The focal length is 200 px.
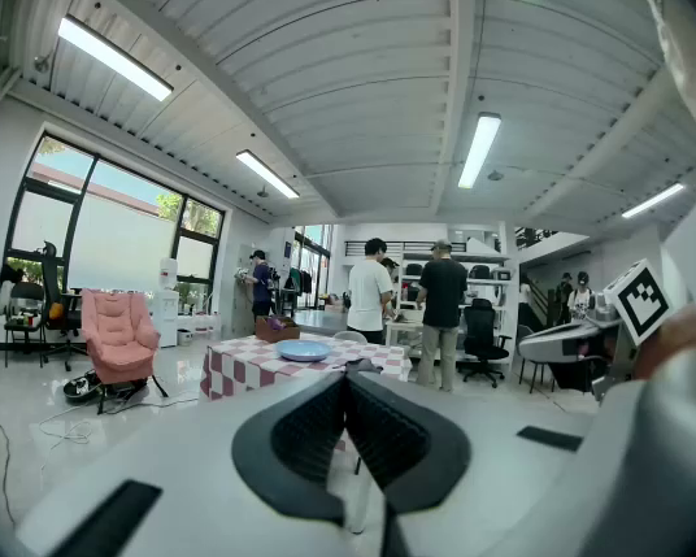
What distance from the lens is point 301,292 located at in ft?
19.413

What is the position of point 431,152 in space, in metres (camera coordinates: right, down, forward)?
(1.068, -1.598, 2.127)

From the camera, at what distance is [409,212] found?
12.204 ft

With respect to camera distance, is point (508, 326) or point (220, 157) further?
point (508, 326)

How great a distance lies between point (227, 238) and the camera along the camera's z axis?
3.524m

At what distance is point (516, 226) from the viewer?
307.7 cm

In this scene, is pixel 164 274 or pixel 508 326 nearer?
pixel 164 274

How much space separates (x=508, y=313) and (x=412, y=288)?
188.8 cm

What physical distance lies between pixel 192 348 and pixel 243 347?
103.55 inches

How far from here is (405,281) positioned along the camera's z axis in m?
3.320

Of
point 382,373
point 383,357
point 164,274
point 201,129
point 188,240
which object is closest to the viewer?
point 382,373

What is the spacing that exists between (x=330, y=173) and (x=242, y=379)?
2758 millimetres

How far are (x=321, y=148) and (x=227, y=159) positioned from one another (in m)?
1.459

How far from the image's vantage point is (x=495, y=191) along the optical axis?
2.640m

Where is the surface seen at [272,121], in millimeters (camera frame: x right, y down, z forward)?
(-852, -1780, 1771)

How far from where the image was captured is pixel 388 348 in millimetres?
1045

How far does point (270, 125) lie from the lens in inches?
70.95

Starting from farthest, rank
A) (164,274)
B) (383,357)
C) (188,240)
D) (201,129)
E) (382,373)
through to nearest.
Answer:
(188,240)
(164,274)
(201,129)
(383,357)
(382,373)

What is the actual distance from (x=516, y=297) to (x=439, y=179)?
2.429 meters

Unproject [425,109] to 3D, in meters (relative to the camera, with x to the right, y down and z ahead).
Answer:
(0.772, -1.671, 1.508)

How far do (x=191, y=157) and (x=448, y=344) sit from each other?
13.941ft

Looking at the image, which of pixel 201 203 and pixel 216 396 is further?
pixel 201 203

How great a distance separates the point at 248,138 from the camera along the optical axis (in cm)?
199.9
